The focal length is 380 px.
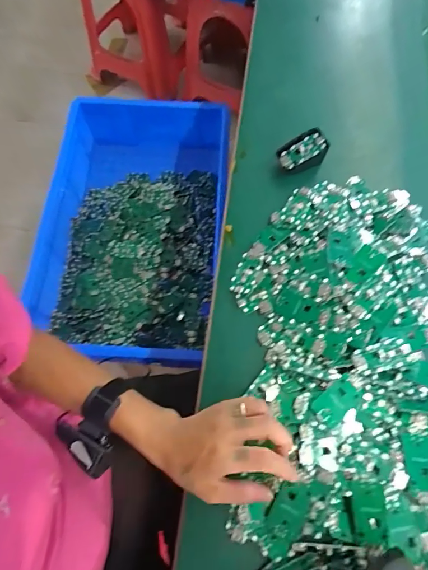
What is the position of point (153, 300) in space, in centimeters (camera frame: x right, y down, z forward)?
(-13.7, 3.5, 85.5)

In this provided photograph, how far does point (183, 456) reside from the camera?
1.192 ft

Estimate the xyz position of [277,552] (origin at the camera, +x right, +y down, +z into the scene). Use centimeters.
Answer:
(6.1, 26.0, 36.9)

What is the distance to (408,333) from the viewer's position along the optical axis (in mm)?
441

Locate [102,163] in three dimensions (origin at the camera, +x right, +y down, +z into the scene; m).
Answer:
(-0.305, -0.334, 1.043)

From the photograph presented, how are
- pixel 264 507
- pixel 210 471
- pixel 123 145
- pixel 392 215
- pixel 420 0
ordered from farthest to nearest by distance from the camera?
pixel 123 145
pixel 420 0
pixel 392 215
pixel 264 507
pixel 210 471

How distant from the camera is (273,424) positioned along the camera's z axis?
350 mm

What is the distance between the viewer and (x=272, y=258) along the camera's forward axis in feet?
1.624

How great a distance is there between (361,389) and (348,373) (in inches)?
0.84

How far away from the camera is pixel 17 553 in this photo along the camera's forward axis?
357mm

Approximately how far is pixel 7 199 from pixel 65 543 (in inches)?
52.67

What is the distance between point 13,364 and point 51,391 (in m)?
0.050

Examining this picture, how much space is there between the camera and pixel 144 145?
1018 mm

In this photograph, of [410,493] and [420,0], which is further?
[420,0]

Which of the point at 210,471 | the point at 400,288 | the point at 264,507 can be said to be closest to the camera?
the point at 210,471

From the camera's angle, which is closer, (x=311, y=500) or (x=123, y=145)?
(x=311, y=500)

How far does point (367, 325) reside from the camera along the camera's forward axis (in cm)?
44.0

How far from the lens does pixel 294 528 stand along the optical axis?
1.220 ft

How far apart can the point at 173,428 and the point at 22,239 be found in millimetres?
1176

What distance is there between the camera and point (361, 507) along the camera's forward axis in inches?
14.41

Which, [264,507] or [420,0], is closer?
[264,507]

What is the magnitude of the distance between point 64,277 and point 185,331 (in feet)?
0.990

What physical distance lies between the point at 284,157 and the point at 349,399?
0.333 metres
